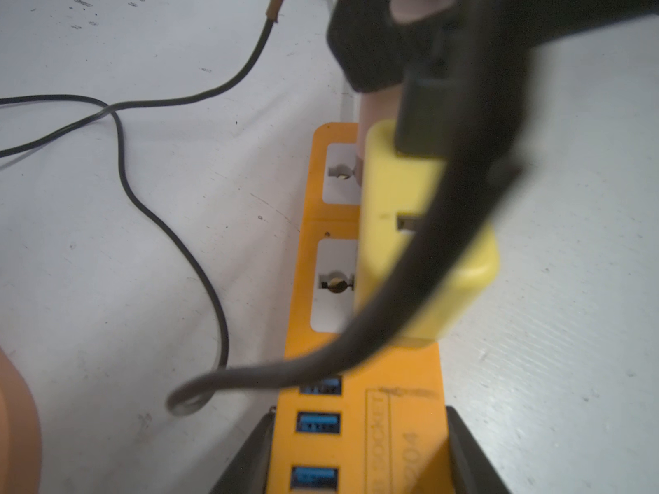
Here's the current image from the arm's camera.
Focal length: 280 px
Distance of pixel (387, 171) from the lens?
~7.4 cm

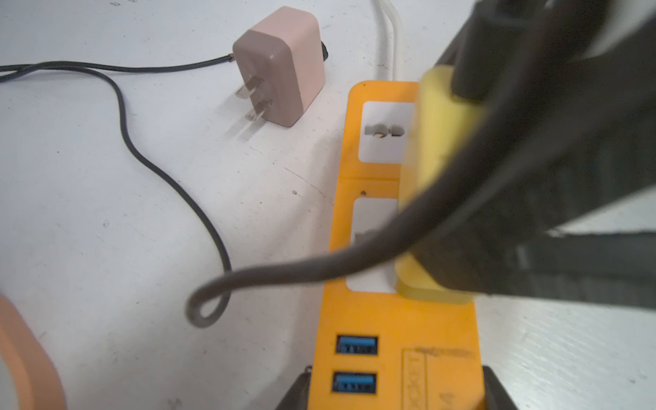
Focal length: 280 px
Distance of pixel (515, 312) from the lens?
~11.9 cm

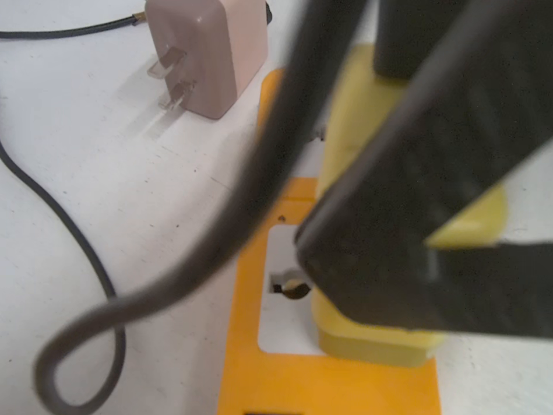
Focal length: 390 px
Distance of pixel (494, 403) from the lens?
~12.0 cm

